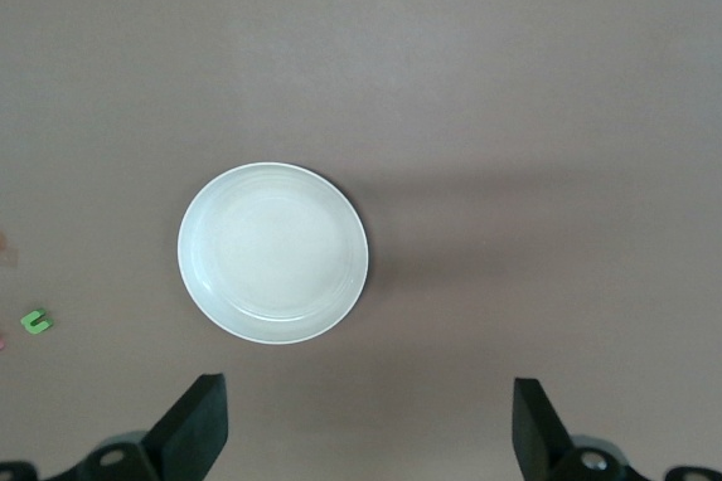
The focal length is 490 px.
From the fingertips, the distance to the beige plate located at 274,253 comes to 39.1cm.
